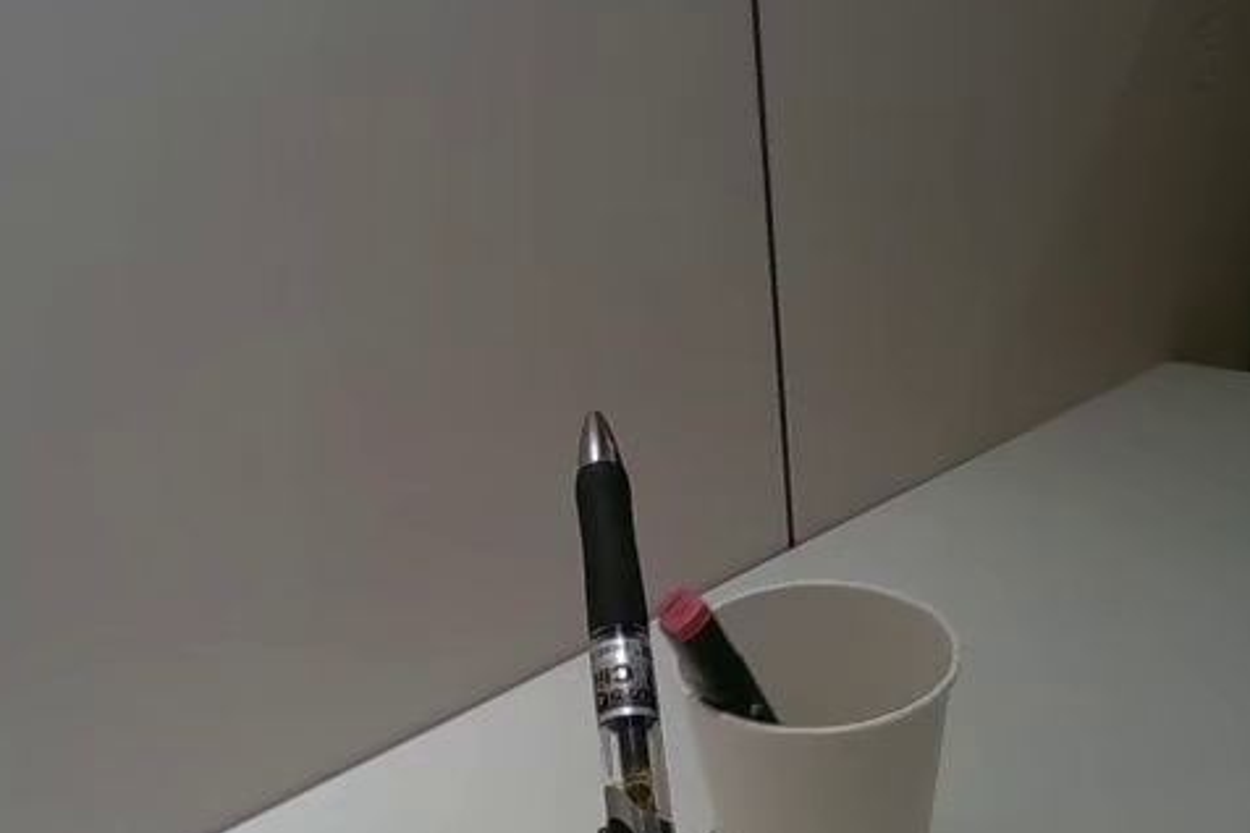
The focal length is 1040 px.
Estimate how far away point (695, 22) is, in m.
0.477
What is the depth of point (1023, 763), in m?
0.421
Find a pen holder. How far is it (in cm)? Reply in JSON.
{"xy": [821, 795], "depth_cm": 28.8}
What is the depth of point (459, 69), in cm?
41.9
